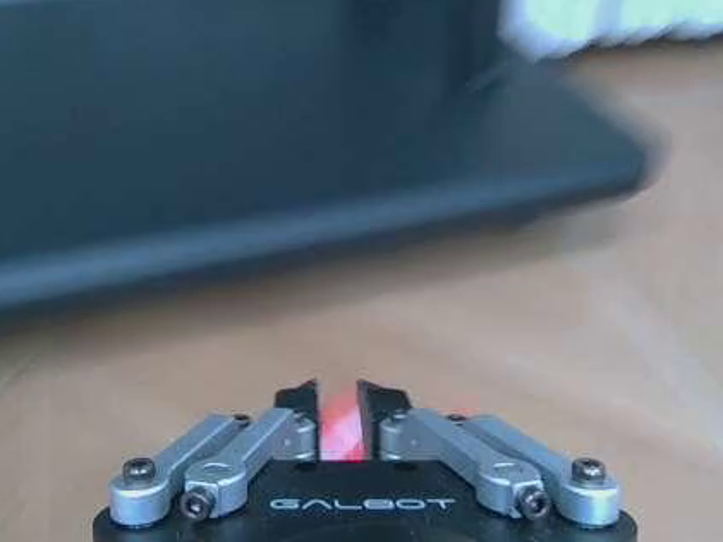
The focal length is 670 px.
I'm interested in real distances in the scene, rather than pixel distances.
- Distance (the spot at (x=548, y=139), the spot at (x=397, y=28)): 21.5 cm.
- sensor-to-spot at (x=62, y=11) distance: 62.6 cm.
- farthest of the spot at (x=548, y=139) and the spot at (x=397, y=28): The spot at (x=397, y=28).
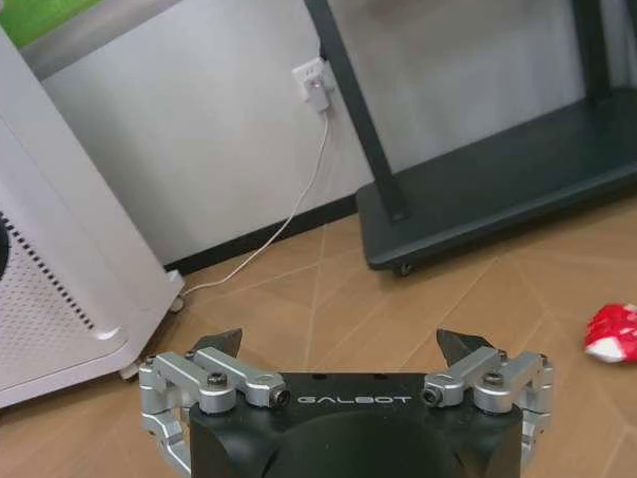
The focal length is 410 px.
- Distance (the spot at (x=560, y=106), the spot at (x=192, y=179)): 102.3 cm.
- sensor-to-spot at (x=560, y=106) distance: 104.3 cm.
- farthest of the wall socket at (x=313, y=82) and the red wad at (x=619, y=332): The wall socket.
